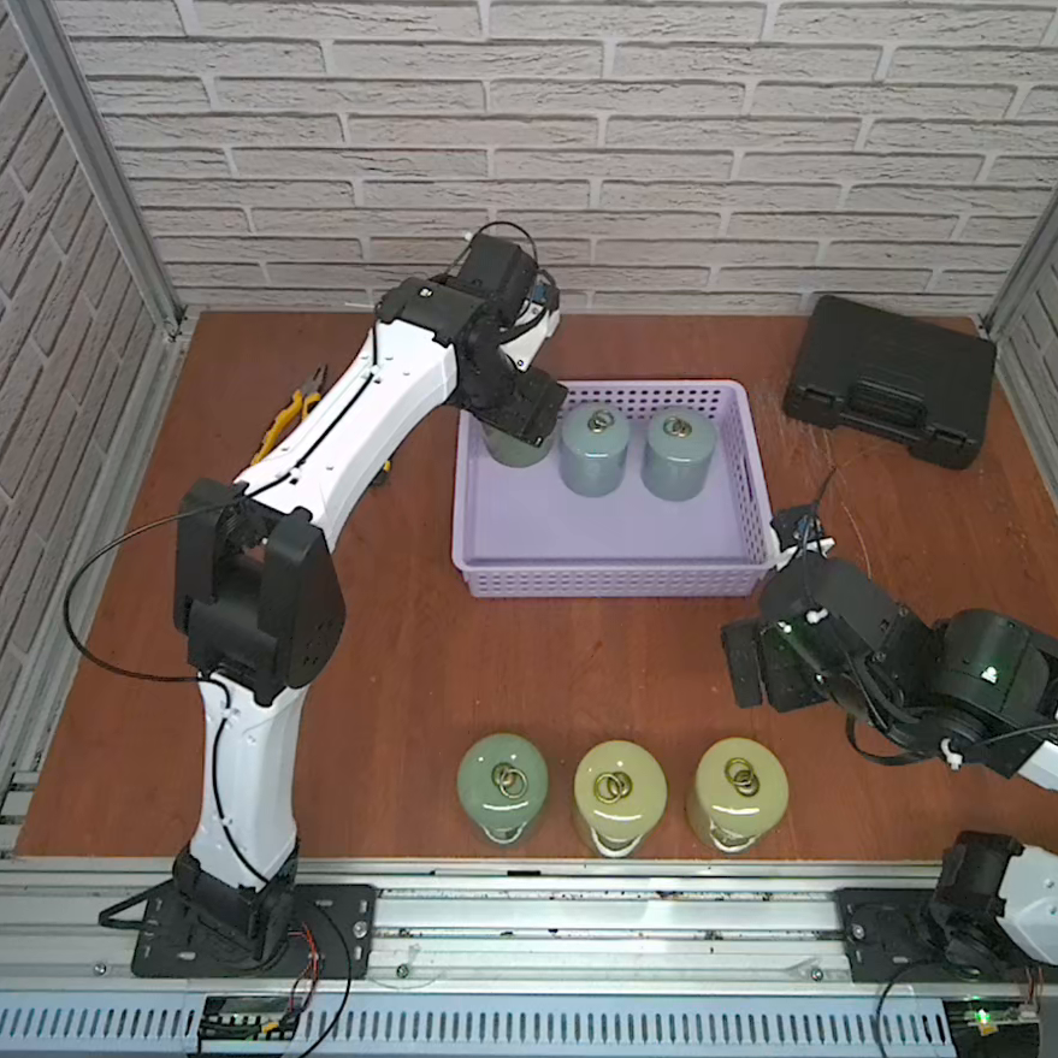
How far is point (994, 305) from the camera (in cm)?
123.6
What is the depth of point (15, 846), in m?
0.801
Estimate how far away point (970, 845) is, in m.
0.688
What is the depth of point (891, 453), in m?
1.081
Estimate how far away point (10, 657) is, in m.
0.910
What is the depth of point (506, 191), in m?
1.115
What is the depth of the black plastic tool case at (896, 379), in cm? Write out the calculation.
Actual size ≈ 24.2 cm
Edges: (803, 348), (990, 410)
Apparent size = √((990 − 803)² + (410 − 348)²) = 197 px
Focal length ≈ 870 px
Distance = focal length × actual size / apparent size = 870 × 24.2 / 197 = 106.9 cm
